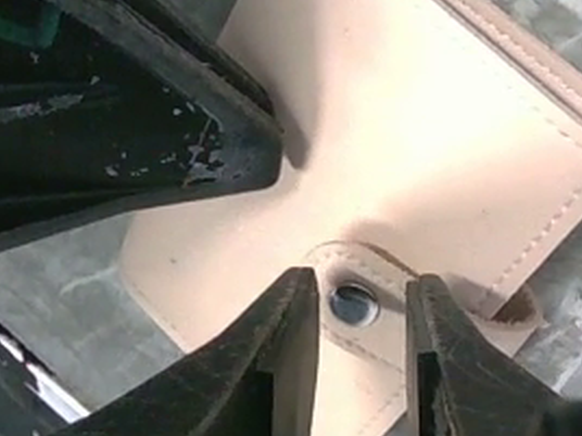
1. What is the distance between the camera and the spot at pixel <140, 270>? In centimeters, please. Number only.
20.5
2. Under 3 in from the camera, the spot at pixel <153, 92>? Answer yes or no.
No
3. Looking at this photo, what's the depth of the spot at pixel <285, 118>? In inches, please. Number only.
6.5
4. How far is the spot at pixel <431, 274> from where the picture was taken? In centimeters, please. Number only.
14.2
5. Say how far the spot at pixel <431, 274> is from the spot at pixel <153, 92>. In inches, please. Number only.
2.1
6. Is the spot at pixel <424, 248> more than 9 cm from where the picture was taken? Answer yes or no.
Yes
